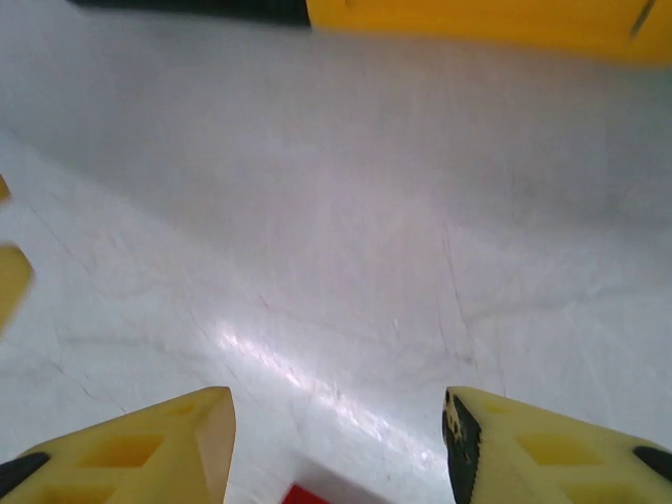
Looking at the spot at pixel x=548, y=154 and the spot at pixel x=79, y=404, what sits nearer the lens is the spot at pixel x=548, y=154.
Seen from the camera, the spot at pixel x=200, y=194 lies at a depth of 209 mm.
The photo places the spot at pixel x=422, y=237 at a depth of 177 mm.
